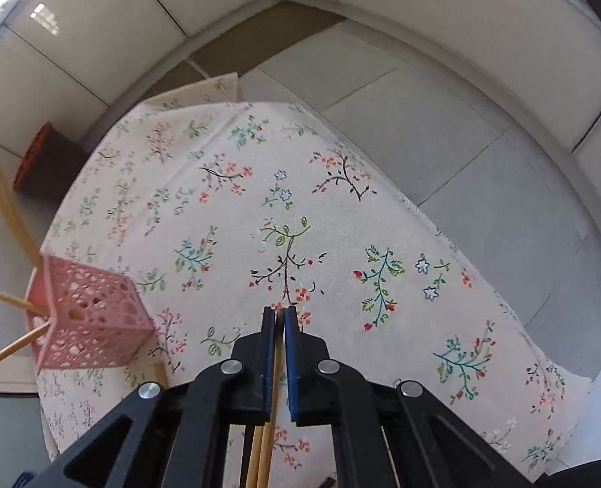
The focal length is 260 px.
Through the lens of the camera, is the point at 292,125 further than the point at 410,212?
Yes

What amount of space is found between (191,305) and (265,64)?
744 millimetres

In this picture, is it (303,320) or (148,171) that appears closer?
(303,320)

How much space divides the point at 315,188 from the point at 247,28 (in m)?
0.997

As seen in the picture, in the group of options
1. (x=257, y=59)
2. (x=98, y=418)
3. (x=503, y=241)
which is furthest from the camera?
(x=257, y=59)

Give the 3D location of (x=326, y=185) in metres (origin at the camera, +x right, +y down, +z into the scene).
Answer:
(0.020, -0.044, 0.193)

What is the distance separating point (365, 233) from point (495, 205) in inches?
15.54

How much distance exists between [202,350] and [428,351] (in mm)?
164

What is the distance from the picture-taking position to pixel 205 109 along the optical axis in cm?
25.5

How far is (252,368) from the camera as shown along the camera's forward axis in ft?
0.257

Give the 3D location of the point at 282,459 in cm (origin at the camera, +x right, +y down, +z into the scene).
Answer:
(-1.0, 15.7, 14.5)

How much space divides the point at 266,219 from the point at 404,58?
0.653m

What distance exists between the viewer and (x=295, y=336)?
0.093 m

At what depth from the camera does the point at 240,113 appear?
0.795ft

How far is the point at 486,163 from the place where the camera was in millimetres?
416

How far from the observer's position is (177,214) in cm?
22.8

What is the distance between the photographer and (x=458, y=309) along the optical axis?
0.146m

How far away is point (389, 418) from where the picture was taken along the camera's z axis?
0.062 m

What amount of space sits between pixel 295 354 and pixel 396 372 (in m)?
0.100

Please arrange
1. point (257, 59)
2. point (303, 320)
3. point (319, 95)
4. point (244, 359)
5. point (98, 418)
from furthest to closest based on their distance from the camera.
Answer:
point (257, 59)
point (319, 95)
point (98, 418)
point (303, 320)
point (244, 359)

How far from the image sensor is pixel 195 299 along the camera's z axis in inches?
7.80

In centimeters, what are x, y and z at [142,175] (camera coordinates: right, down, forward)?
(-18.2, -8.2, 26.1)

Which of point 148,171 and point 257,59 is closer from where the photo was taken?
point 148,171
